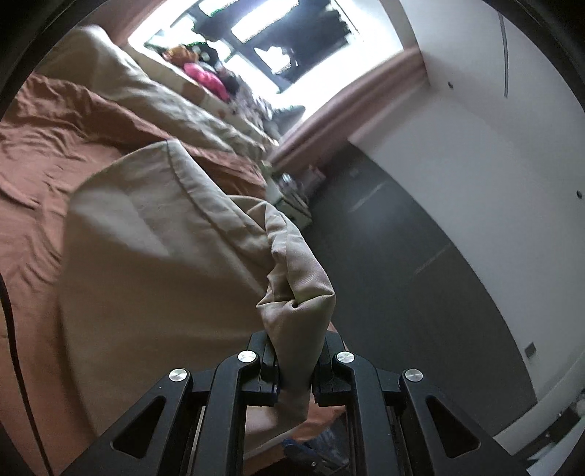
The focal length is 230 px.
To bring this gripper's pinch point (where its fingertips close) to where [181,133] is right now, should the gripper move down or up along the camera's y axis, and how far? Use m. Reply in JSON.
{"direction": "up", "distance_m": 0.535}

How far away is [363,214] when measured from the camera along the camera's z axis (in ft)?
5.407

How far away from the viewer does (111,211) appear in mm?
146

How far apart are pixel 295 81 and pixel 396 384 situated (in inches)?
84.08

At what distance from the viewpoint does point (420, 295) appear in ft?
4.247

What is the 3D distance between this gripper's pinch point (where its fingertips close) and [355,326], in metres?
1.483

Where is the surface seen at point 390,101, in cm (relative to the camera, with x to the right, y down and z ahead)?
(87.4, -138.7, 156.2)

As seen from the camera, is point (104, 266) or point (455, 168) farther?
point (455, 168)

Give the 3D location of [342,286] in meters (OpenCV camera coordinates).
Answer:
(0.353, 0.233, 1.599)

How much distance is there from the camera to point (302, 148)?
1.619m

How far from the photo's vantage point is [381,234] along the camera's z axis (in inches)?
60.64

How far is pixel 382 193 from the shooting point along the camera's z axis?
160.3 centimetres

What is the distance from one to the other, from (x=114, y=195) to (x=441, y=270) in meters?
1.589

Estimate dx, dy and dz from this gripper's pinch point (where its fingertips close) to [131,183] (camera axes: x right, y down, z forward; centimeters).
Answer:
(-15.8, -10.4, 3.9)

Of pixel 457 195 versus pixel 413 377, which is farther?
pixel 457 195

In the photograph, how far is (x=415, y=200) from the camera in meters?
1.451

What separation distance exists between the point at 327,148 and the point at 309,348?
193.2cm

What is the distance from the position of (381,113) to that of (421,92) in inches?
22.20

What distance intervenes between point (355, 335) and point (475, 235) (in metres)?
1.102

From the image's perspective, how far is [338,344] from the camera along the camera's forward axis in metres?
0.092

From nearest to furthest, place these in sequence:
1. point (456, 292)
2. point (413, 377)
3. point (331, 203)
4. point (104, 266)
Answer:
point (413, 377)
point (104, 266)
point (456, 292)
point (331, 203)

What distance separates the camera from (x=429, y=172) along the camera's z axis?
1425mm

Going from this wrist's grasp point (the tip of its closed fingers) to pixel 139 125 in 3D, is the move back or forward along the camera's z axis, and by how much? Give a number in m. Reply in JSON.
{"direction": "forward", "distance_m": 0.385}

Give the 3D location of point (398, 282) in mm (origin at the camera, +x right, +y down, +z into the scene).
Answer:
(705, 189, 1396)

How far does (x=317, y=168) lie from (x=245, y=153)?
984 mm

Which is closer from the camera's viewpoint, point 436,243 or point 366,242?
point 436,243

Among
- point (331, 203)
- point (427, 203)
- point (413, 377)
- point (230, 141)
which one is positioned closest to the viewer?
point (413, 377)
